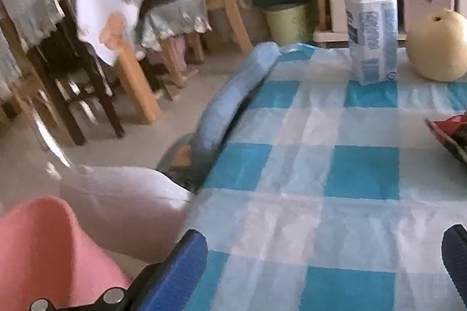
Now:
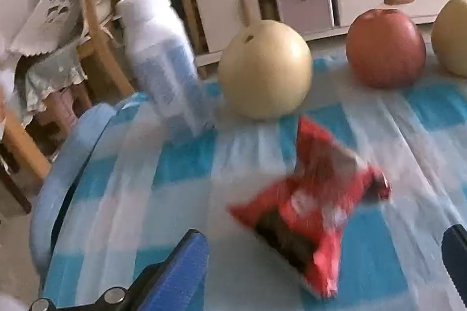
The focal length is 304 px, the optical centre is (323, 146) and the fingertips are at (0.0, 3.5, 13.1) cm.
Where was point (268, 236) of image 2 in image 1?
[459, 141]
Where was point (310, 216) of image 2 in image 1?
out of view
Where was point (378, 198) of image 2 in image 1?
out of view
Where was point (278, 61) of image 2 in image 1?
[460, 41]
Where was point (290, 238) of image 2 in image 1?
out of view
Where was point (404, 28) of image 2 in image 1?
out of view
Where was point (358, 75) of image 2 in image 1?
out of view
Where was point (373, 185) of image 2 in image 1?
out of view
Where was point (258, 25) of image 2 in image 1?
[446, 12]
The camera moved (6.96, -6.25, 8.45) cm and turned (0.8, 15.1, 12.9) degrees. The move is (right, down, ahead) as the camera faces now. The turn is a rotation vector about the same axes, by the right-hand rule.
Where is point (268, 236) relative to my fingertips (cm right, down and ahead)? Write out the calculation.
Same point in image 1: (459, 141)
Lens distortion: large, but it mostly cancels out here
Corrected for the turn = (459, 141) rotated by (-0.8, -15.1, -12.9) degrees = (368, 126)
Disparity in y = 126 - 236 = -110 px
Pixels from centre = 126 - 146 = -20 px
Depth = (focal length × move down - pixels from centre × move ahead) / disparity = (304 × (-6.25) - (-20) × 8.45) / (-110) = (-1900 - (-169)) / (-110) = -1731 / (-110) = 15.7 cm
Right of the camera ≈ -3.0 cm
Down from the camera ≈ 4.8 cm
From the fingertips = (right, down, depth) - fingertips = (-3.0, 4.8, 15.7) - (0.0, 3.5, 13.1) = (-3.0, 1.3, 2.6) cm
Would the fingertips close on that exact spot? no
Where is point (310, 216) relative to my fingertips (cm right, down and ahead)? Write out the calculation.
Same point in image 1: out of view, so can't triangulate
Estimated depth ≈ 14.4 cm
Right of the camera = (x - centre x) × depth / focal length = (310 - 323) × 14.4 / 304 = -0.6 cm
Down from the camera = (y - centre y) × depth / focal length = (216 - 146) × 14.4 / 304 = 3.3 cm
From the fingertips = (right, down, depth) - fingertips = (-0.6, 3.3, 14.4) - (0.0, 3.5, 13.1) = (-0.6, -0.2, 1.3) cm
Would the fingertips close on that exact spot? maybe
